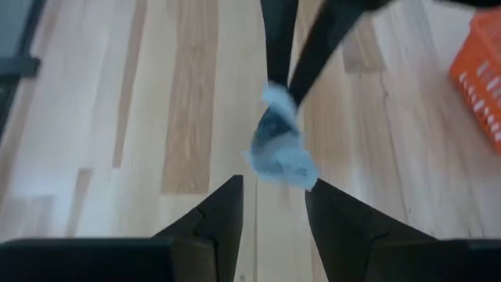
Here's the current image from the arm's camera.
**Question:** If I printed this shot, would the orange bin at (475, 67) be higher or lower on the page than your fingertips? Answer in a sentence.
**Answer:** The orange bin at (475, 67) is higher in the shot.

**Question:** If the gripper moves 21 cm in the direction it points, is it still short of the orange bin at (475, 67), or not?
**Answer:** no

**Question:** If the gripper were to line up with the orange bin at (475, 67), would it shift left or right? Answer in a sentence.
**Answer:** With the gripper as reference, the orange bin at (475, 67) sits to the right.

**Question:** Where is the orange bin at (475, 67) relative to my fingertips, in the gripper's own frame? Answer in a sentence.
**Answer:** The hand-frame displacement from the fingertips to the orange bin at (475, 67) is 16.5 cm right, 4.1 cm up and 11.1 cm forward.

